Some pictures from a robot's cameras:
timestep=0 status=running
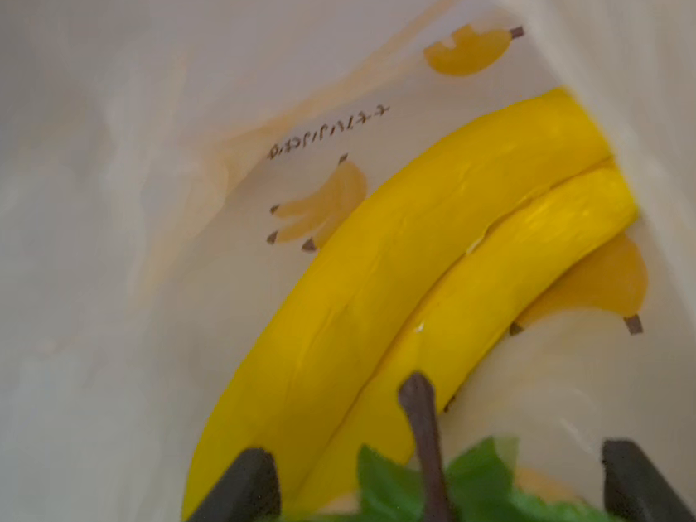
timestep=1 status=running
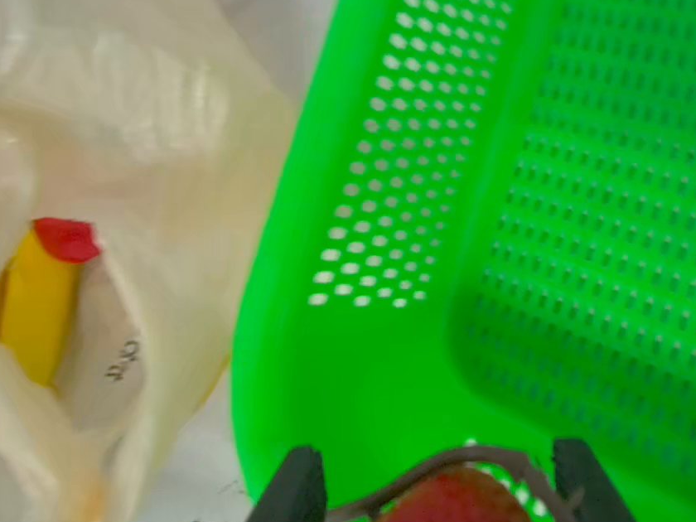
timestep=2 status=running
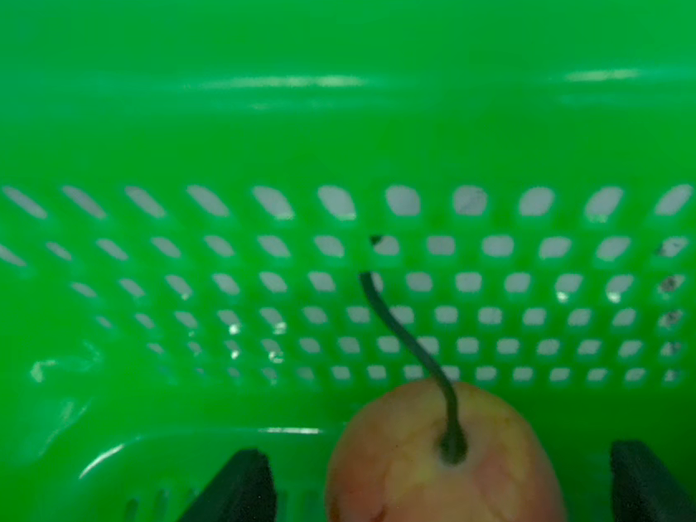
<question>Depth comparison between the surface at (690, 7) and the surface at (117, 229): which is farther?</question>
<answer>The surface at (117, 229)</answer>
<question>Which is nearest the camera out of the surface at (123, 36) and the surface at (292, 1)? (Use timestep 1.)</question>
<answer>The surface at (123, 36)</answer>
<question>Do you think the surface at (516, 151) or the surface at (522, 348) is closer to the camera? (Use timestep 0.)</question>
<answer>The surface at (516, 151)</answer>
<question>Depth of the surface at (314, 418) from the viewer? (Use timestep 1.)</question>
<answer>194mm</answer>
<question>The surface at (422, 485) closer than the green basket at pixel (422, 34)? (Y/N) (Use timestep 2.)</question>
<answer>N</answer>
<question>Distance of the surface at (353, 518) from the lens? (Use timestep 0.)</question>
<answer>80mm</answer>
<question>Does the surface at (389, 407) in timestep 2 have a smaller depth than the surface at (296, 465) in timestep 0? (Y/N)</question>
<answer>Y</answer>
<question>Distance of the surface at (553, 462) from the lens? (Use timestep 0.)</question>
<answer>197mm</answer>
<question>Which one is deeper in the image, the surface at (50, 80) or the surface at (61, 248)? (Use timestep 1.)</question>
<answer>The surface at (61, 248)</answer>
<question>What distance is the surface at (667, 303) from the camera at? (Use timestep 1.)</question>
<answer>208mm</answer>
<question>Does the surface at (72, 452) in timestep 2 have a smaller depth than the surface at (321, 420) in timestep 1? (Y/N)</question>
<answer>Y</answer>
